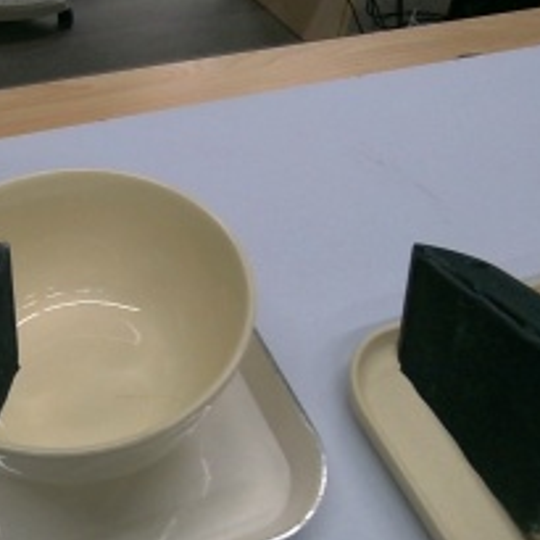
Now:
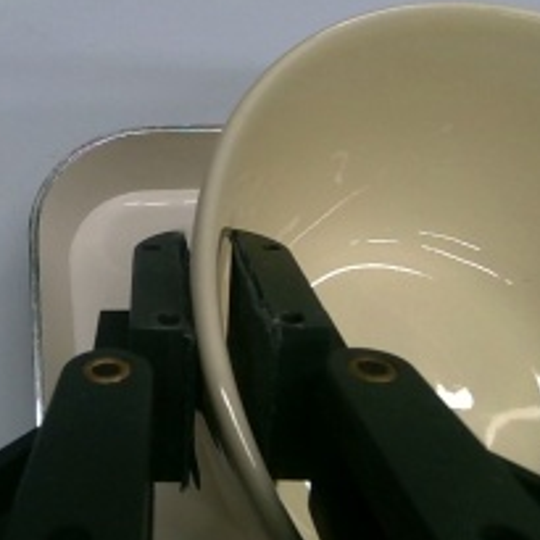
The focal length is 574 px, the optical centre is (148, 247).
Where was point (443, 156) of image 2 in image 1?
[95, 249]
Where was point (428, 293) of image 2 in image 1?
[119, 327]
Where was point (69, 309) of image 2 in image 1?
out of view
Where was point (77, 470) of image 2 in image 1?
on the gripper
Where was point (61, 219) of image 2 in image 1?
out of view
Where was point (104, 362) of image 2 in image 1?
on the gripper
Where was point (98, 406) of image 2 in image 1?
on the gripper
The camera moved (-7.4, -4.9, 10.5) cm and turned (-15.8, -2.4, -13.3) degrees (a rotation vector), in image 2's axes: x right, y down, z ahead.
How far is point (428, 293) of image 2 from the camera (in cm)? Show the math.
In image 1: (119, 327)
Lens distortion: small
With the camera's turn undone = (119, 327) rotated by (15.8, 2.4, 13.3) degrees = (144, 163)
Shift in x = 144 − 428 = -284 px
Pixels from centre = 144 − 148 = -4 px
Depth = (focal length × move right − pixels from centre × move ahead) ÷ shift = (574 × (-7.4) − (-4) × 10.5) ÷ (-284) = (-4247.6 − (-42)) ÷ (-284) = -4205.6 ÷ (-284) = 14.8 cm
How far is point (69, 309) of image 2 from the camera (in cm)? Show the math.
In image 1: out of view, so can't triangulate
Depth by eye ≈ 13.4 cm
